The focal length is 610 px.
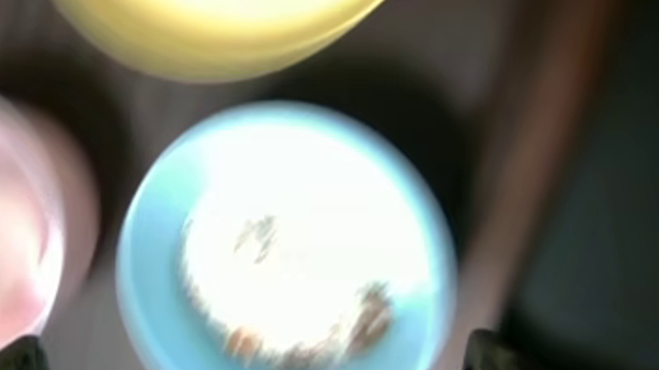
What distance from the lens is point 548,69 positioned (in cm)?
22.9

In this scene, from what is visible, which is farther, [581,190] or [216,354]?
[216,354]

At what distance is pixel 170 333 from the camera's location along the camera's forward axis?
0.818 ft

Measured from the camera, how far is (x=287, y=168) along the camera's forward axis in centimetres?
25.0

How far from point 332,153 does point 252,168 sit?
35 millimetres

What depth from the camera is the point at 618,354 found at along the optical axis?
24.3 cm

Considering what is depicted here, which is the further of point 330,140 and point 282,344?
point 282,344

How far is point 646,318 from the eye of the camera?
0.783ft

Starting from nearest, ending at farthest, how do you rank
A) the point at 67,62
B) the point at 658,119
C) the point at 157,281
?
the point at 658,119 < the point at 157,281 < the point at 67,62

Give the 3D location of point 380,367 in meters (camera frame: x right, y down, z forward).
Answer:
(0.019, 0.071, 0.244)

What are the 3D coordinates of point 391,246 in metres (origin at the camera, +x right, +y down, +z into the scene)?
(0.024, 0.024, 0.249)

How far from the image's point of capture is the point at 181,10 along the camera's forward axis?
24.8 centimetres

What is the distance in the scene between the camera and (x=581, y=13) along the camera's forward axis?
225 mm

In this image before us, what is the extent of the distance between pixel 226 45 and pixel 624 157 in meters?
0.156

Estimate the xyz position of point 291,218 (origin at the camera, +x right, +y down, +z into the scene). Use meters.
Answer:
(-0.017, 0.014, 0.255)

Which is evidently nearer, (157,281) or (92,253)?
(157,281)

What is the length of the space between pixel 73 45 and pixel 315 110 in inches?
4.73

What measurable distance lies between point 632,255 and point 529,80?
2.88 inches

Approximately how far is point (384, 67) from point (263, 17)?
5.4 centimetres

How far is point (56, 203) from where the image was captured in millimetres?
243

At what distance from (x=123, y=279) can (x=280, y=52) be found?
113 mm

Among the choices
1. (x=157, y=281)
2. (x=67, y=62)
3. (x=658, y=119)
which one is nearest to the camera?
(x=658, y=119)

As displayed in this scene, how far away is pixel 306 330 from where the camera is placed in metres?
0.262
